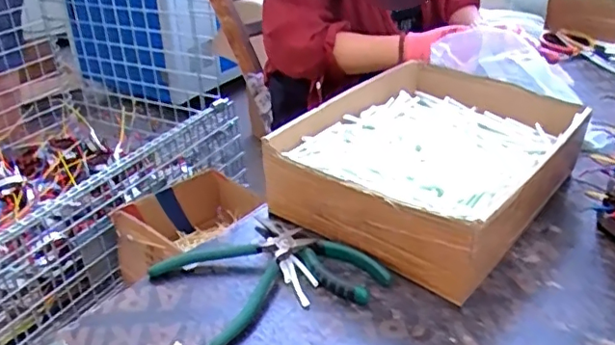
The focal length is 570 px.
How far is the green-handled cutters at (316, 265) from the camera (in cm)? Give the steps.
Edges: (258, 216), (386, 286)
Actual span ≈ 14.1 cm
Span in the image = √((386 − 258)² + (286 − 216)²) = 146 px
Distance from the camera = focal length × actual span / span in the image = 570 × 14.1 / 146 = 55.0 cm
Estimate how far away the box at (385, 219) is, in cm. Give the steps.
Edges: (267, 135), (505, 253)
Actual span ≈ 30.1 cm
Span in the image = √((505 − 267)² + (253 − 135)²) = 266 px
Distance from the camera = focal length × actual span / span in the image = 570 × 30.1 / 266 = 64.5 cm
